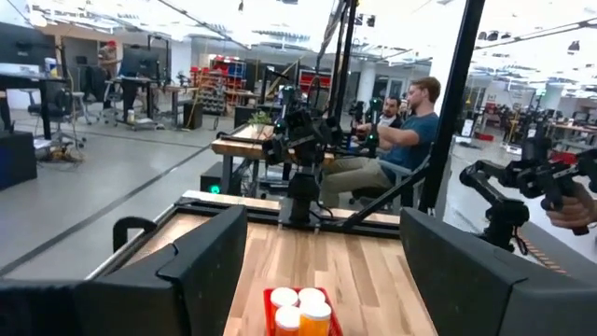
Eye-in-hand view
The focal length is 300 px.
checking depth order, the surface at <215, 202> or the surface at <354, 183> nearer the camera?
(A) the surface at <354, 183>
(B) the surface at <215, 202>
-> B
